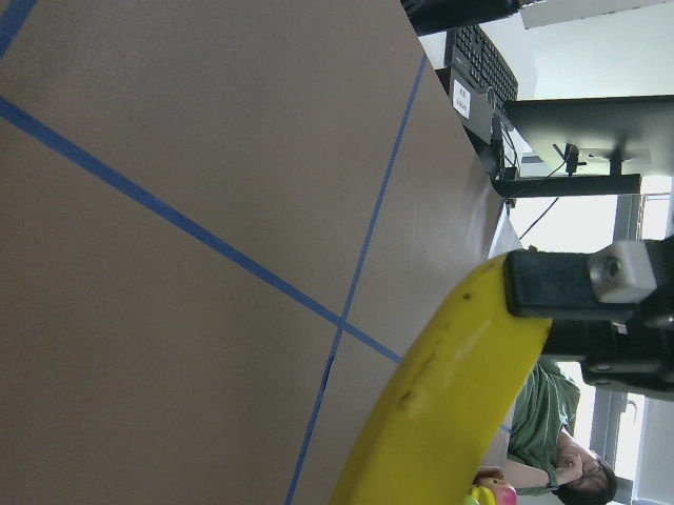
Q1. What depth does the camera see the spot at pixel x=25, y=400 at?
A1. About 28.5cm

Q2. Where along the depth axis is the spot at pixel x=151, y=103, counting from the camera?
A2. About 33.9cm

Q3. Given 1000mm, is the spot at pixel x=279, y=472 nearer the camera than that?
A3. Yep

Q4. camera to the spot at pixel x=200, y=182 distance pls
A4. About 37.9cm

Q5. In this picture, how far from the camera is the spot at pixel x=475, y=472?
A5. About 15.6cm

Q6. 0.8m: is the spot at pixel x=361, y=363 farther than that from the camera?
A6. Nope

